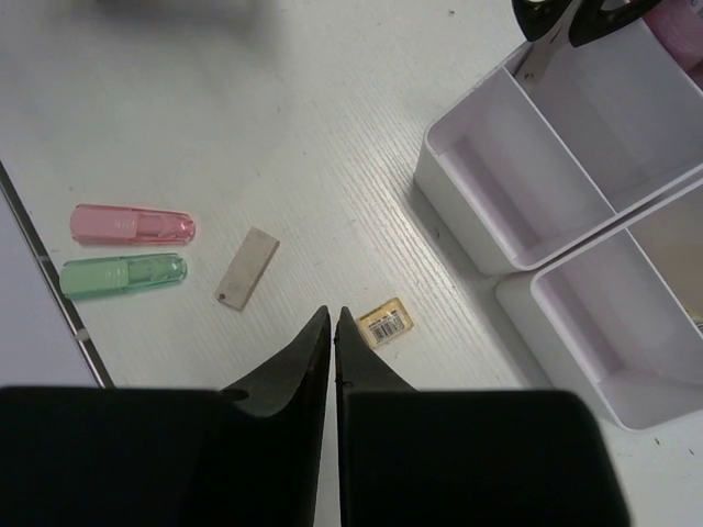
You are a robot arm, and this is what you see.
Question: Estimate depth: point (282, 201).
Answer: 12.0 inches

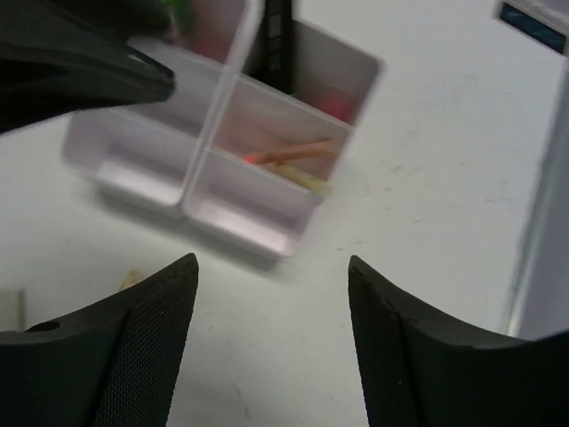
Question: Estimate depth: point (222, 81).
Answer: 10.1 inches

